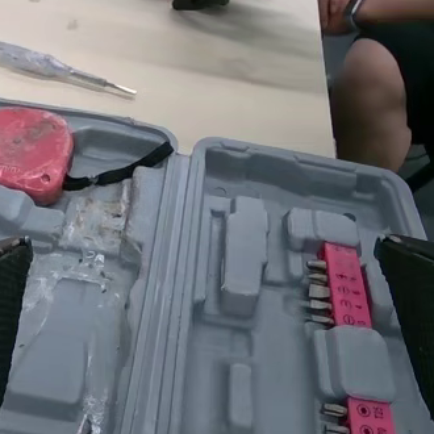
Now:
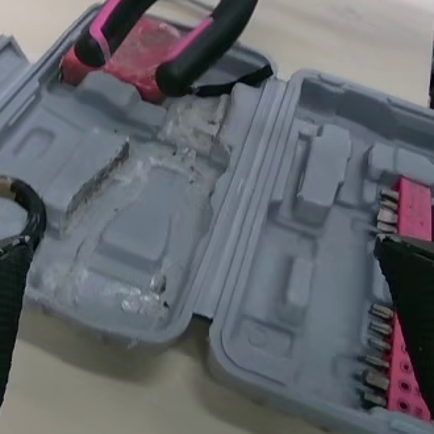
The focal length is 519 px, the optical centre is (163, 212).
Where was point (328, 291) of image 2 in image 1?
[272, 394]
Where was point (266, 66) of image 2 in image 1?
[165, 142]
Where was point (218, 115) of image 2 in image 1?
[123, 205]
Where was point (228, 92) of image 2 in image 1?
[129, 176]
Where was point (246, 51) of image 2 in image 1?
[142, 128]
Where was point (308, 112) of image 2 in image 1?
[217, 181]
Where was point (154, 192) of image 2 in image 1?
[63, 315]
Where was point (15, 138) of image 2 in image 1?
out of view
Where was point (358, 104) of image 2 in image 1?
[266, 166]
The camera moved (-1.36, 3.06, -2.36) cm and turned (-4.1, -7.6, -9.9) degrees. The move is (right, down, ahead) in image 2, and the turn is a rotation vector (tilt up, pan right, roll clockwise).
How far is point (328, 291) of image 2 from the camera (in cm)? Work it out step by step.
In image 1: (272, 394)
Lens distortion: small
With the camera's turn undone = (272, 394) rotated by (4.1, 7.6, 9.9) degrees = (312, 381)
Disparity in y = 381 - 291 = 90 px
Pixels from centre = 381 - 212 = 169 px
Depth = (focal length × move down - pixels from centre × move ahead) / disparity = (519 × 3.06 - 169 × (-2.36)) / 90 = (1588.14 - (-398.84)) / 90 = 1986.98 / 90 = 22.1 cm
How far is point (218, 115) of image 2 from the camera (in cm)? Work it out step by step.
In image 1: (123, 205)
Lens distortion: small
With the camera's turn undone = (123, 205) rotated by (4.1, 7.6, 9.9) degrees = (197, 167)
Disparity in y = 167 - 115 = 52 px
Pixels from centre = 167 - 212 = -45 px
Depth = (focal length × move down - pixels from centre × move ahead) / disparity = (519 × 3.06 - (-45) × (-2.36)) / 52 = (1588.14 - 106.2) / 52 = 1481.94 / 52 = 28.5 cm
